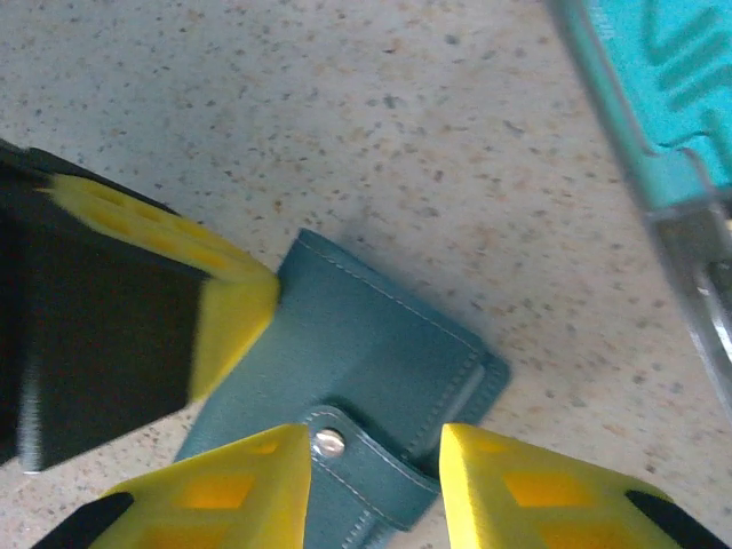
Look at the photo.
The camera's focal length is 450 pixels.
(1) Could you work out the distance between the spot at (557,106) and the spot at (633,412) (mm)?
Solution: 94
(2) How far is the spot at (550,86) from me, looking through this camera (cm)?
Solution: 13.2
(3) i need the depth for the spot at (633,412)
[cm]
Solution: 13.2
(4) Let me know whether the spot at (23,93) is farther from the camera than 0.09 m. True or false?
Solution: True.
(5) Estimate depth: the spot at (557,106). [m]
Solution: 0.132
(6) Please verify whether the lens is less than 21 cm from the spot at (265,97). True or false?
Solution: True.
